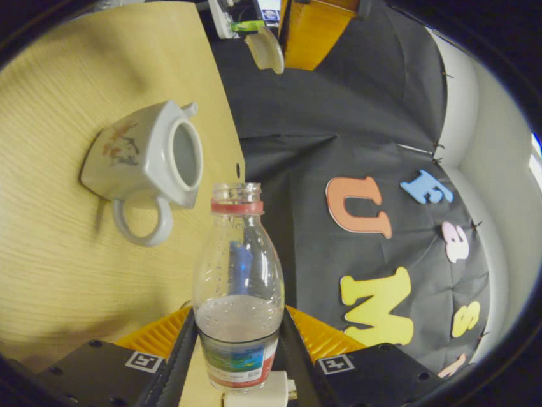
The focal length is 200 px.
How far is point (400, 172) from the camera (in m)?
0.93
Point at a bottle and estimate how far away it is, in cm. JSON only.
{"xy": [239, 276], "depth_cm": 10.6}
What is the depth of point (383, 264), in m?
0.64
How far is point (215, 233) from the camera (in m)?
0.12
